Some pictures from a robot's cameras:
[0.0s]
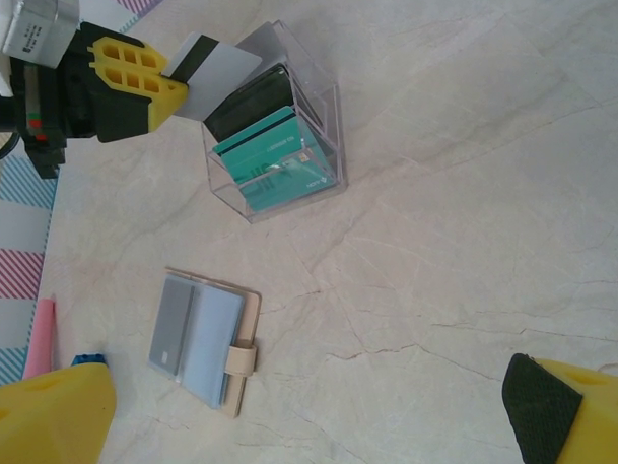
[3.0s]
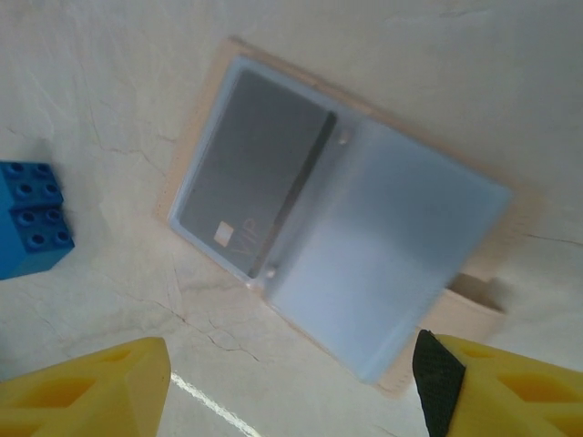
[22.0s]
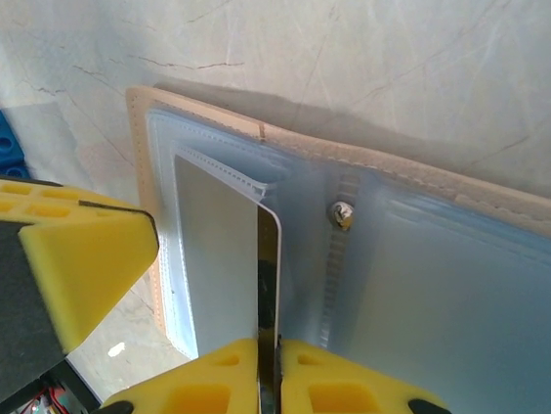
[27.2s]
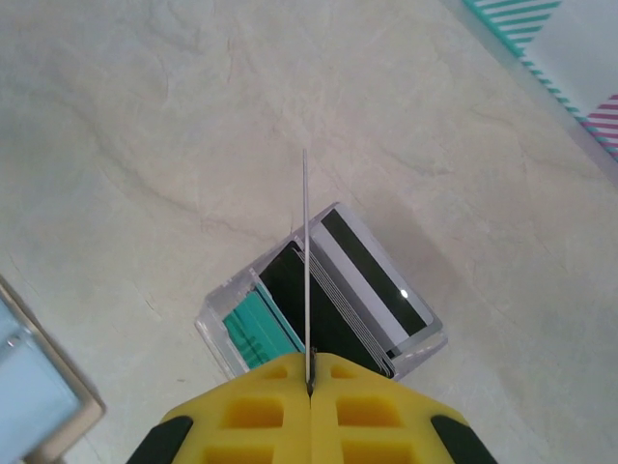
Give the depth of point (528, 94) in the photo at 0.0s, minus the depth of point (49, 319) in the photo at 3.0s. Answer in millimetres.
-40 mm

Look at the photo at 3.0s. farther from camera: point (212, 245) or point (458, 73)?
point (212, 245)

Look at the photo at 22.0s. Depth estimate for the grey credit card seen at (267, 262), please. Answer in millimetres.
85 mm

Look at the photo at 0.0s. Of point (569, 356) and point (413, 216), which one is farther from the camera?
point (413, 216)

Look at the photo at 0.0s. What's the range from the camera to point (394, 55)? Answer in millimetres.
293 mm

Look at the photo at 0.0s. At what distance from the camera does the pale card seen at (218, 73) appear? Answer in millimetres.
279 mm

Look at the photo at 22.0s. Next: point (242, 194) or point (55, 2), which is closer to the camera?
point (242, 194)

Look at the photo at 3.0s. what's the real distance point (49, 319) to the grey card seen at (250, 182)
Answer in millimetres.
212 mm

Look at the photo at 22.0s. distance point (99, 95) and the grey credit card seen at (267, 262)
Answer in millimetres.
102 mm

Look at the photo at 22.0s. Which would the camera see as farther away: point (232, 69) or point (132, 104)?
point (132, 104)

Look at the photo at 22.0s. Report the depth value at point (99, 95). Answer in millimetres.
142 mm

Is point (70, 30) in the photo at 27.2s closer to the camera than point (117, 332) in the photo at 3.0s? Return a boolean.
false

